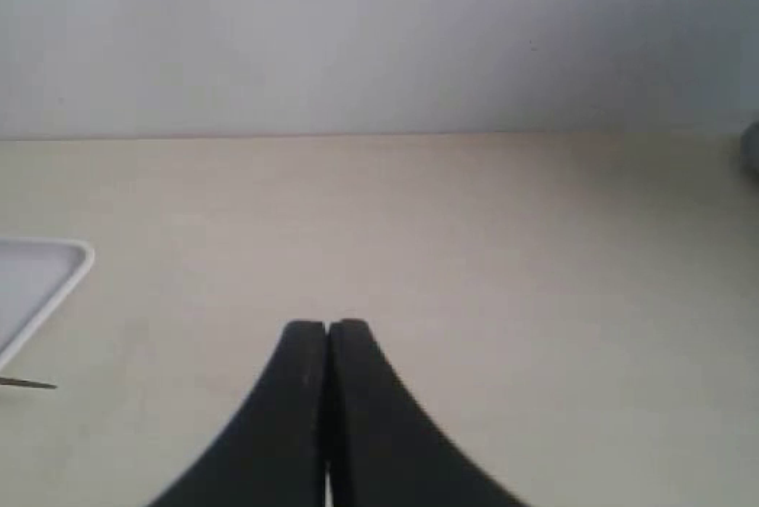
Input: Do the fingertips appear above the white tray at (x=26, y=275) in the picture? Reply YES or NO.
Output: NO
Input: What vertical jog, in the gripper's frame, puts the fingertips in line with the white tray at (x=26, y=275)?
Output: down: 6.8 inches
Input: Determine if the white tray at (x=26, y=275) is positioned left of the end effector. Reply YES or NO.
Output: YES
